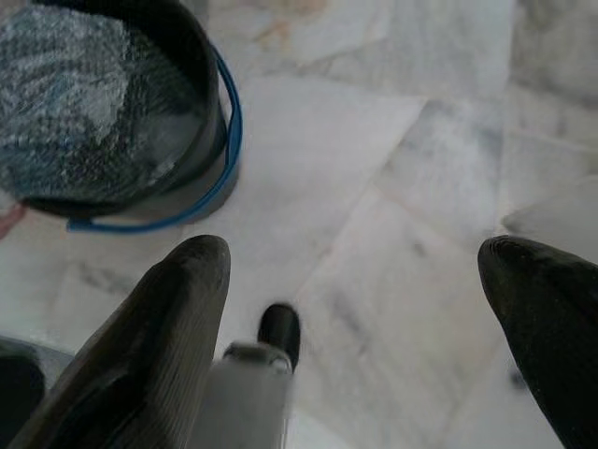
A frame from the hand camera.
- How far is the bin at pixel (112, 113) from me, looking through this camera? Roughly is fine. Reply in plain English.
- It's roughly 19in from the lens.
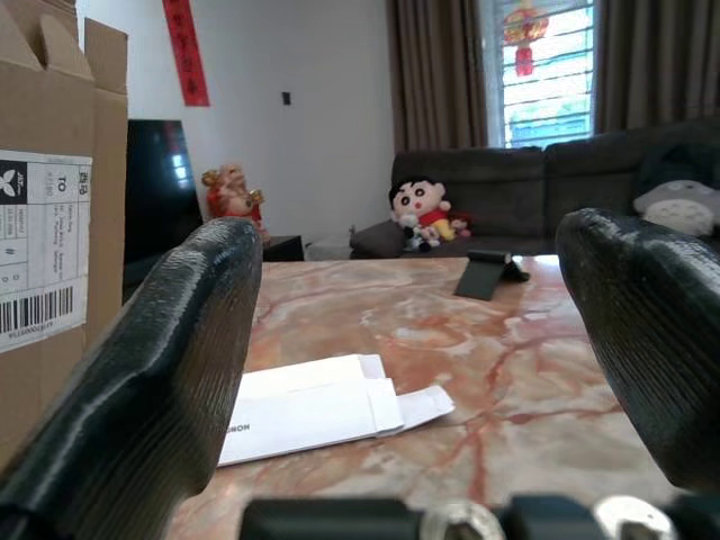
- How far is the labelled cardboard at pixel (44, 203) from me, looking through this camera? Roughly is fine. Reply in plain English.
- It's roughly 8in from the lens.
